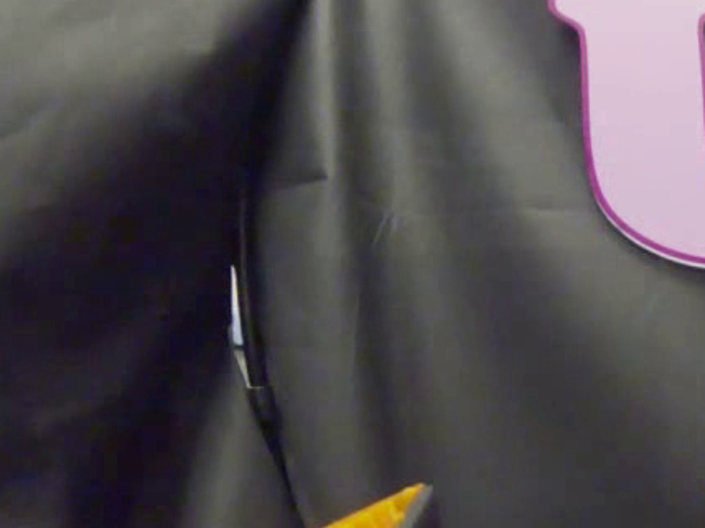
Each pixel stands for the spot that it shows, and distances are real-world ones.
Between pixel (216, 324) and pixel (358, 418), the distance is 5.6 inches.
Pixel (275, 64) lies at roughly 17.2 inches from the camera.
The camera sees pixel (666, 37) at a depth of 12.7 inches.
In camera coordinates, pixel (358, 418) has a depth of 16.2 inches.
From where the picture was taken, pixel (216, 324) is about 17.1 inches away.
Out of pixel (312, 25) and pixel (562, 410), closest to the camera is pixel (562, 410).
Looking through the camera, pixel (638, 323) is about 13.1 inches away.
